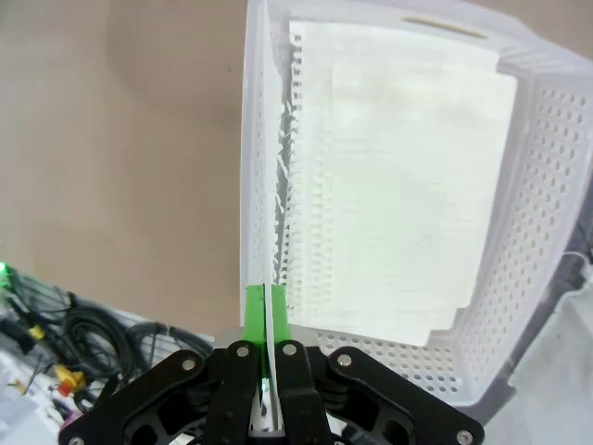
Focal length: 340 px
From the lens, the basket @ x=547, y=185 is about 18.1 cm away.
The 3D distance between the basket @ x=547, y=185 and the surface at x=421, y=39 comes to 12.8 cm.
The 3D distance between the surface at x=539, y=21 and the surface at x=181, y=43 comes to 28.1 cm.
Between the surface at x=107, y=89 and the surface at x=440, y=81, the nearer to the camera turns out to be the surface at x=440, y=81.
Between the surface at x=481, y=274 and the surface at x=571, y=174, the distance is 12.6 cm.
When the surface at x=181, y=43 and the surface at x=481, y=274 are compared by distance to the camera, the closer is the surface at x=181, y=43.
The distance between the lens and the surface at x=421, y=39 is 18.2 cm.
